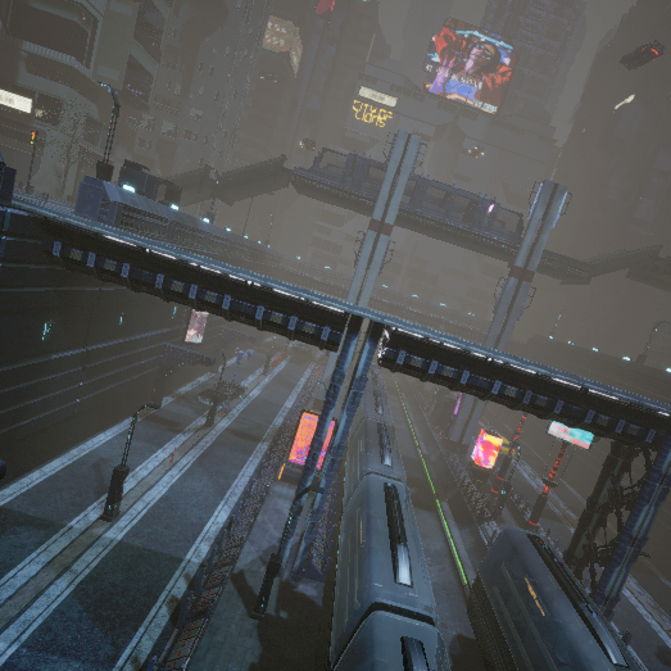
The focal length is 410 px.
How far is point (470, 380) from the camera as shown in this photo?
1611 cm

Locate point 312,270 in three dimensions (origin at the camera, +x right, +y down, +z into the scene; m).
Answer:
(-4.18, -12.43, 80.04)

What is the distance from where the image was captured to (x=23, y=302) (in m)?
16.6

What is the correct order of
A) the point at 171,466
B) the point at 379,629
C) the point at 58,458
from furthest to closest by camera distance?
the point at 171,466
the point at 58,458
the point at 379,629

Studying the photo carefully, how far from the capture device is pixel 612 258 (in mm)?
38825

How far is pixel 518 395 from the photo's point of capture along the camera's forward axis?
16.1 m

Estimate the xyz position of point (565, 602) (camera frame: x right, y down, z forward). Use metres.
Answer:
(8.93, 10.37, 15.00)

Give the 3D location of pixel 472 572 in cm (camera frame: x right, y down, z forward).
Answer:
(785, 1353, 2239)

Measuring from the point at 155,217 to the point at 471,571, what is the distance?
2748cm

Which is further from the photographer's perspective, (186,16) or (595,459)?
(186,16)

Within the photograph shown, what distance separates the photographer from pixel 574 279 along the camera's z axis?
4037 cm

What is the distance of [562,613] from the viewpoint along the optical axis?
14903 millimetres

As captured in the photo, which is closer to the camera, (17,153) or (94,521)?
(94,521)

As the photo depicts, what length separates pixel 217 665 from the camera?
1327 centimetres

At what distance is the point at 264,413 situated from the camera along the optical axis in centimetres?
3603

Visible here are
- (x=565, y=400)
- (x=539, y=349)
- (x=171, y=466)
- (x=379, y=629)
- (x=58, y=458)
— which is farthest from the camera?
(x=539, y=349)

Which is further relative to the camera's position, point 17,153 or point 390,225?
point 17,153

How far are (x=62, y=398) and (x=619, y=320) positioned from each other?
74.7 meters

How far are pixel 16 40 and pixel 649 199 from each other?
276ft

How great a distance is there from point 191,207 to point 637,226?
70.3m

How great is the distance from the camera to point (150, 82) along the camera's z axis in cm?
4839

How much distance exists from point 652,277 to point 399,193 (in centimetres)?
2845

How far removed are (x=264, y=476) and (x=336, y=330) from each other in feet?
41.3
